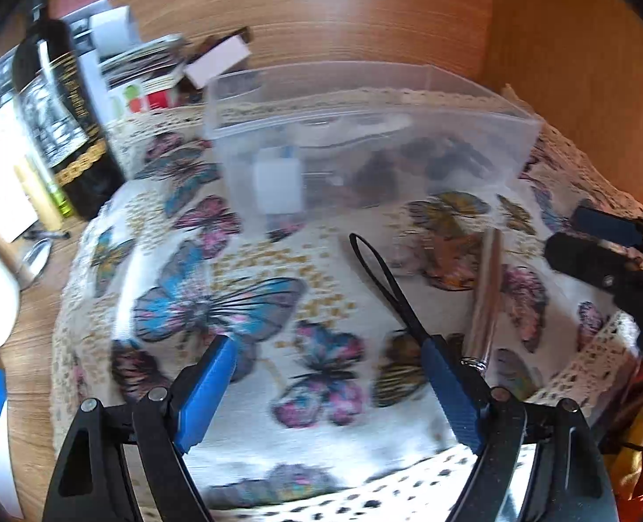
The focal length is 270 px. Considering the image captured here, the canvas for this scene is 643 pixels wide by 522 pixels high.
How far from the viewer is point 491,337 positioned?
4.42 inches

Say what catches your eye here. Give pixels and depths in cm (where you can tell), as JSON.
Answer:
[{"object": "clear bin", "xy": [365, 127]}, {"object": "butterfly cloth", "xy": [259, 299], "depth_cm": 13.5}]

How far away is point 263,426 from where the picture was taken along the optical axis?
95 millimetres

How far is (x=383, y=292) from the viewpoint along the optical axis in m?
0.14

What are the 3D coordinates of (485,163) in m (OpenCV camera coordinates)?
(0.131, -0.080, 0.179)

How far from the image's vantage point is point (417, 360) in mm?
114

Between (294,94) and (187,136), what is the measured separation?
127mm

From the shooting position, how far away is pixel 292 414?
0.10m

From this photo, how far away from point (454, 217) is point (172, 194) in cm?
21.4

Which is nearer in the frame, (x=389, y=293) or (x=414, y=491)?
(x=414, y=491)

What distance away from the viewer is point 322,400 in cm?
10.3

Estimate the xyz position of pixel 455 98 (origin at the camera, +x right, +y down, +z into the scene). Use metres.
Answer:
(0.149, -0.183, 0.237)

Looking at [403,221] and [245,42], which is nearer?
[403,221]

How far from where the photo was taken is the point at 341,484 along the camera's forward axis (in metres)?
0.08

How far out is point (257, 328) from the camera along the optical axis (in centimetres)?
12.5

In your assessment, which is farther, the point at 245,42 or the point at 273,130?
the point at 245,42

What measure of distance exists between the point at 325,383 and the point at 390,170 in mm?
128

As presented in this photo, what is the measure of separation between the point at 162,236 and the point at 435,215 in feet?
0.62
